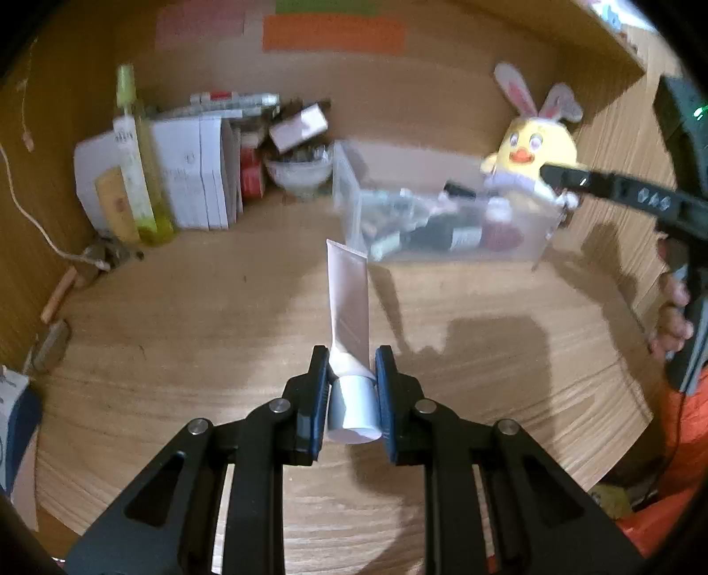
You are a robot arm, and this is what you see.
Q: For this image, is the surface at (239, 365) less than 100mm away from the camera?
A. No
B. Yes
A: A. No
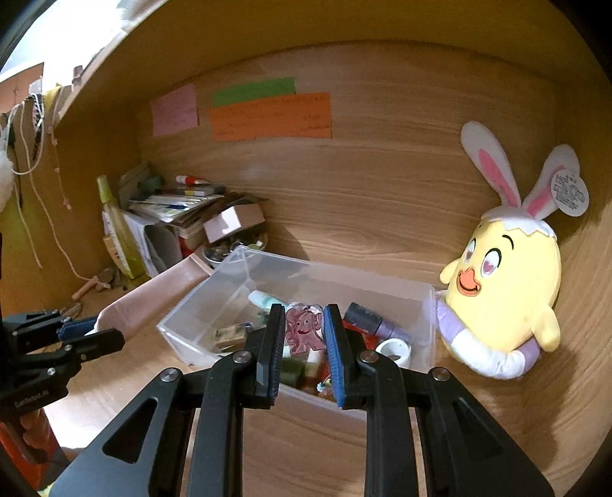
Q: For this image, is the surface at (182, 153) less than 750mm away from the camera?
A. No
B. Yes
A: B. Yes
